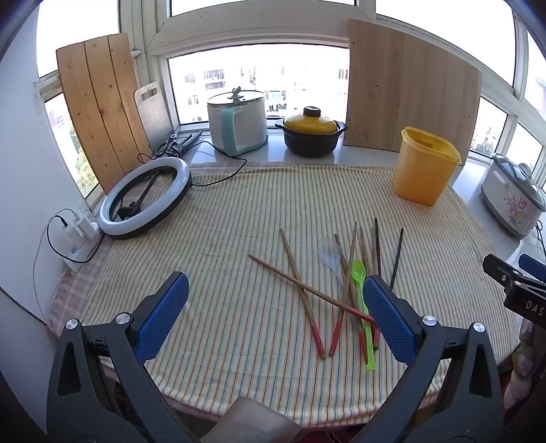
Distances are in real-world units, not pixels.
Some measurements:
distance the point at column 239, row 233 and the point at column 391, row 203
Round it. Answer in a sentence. That's roughly 32 cm.
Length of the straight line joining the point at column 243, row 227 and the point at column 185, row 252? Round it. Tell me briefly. Estimated: 11 cm.
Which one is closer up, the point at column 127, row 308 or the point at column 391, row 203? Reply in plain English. The point at column 127, row 308, by the look of it.
